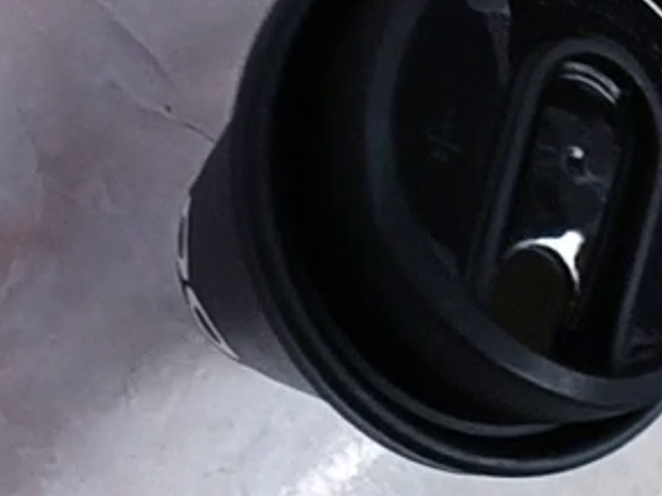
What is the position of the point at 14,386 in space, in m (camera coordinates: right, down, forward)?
(-0.077, 0.034, 0.186)

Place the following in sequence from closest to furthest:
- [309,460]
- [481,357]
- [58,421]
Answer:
1. [481,357]
2. [58,421]
3. [309,460]

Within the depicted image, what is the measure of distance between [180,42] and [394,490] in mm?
136

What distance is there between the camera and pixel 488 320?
93 millimetres

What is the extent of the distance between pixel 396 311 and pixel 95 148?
133mm

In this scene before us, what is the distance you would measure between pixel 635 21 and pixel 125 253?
0.137 meters

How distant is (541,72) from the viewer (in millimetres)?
103

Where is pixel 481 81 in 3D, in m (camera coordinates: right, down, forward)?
(0.019, -0.021, 0.101)

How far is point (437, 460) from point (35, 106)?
14.4 centimetres

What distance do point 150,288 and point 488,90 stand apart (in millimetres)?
124

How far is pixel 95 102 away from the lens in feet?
0.666

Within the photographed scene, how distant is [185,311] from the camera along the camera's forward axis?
0.205 meters

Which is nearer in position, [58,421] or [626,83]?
[626,83]

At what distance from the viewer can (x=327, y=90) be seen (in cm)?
9.9

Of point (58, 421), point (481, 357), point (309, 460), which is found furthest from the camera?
point (309, 460)

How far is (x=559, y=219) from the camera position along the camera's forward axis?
109mm

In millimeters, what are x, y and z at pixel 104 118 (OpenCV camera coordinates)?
(-59, -33, 203)

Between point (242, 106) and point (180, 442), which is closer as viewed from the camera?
point (242, 106)

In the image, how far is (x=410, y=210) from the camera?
92 millimetres

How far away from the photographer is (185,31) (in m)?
0.215

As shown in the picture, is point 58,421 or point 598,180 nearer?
point 598,180

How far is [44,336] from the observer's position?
19.1 cm
